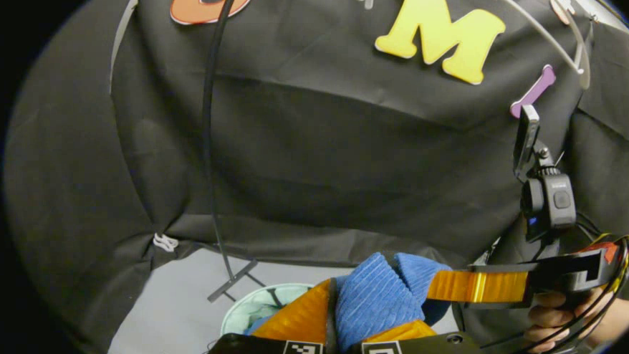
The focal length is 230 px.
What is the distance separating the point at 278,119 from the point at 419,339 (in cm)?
57.8

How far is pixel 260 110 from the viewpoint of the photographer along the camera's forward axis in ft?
1.809

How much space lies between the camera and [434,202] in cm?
76.0

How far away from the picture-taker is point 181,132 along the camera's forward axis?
637 mm

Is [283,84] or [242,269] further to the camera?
[242,269]

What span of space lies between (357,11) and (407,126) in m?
0.372

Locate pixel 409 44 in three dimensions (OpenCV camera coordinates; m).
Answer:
(0.212, -0.367, 0.427)

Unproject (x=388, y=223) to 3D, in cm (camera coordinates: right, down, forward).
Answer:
(28.6, 20.6, 84.1)

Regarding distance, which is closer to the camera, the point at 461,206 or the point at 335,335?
the point at 335,335

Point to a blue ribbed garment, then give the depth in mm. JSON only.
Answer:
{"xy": [377, 292], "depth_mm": 93}

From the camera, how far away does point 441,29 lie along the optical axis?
384 millimetres

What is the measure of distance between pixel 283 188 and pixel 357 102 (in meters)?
0.373

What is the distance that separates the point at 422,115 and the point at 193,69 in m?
0.647

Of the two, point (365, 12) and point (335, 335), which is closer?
point (335, 335)

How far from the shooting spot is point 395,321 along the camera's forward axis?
0.245ft

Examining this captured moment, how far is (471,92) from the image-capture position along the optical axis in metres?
0.482

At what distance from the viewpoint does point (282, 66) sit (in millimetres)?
480

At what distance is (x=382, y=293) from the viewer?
92 mm
